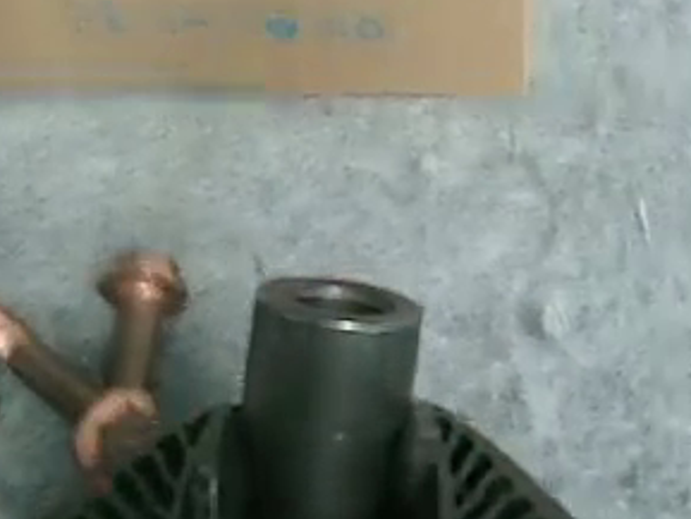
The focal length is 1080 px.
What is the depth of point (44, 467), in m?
0.236
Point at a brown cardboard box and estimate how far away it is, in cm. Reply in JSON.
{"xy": [245, 17], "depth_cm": 26.5}
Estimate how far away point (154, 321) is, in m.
0.245
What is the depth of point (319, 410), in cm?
11.5
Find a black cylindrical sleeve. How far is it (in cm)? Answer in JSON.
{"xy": [321, 419], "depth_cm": 11.6}
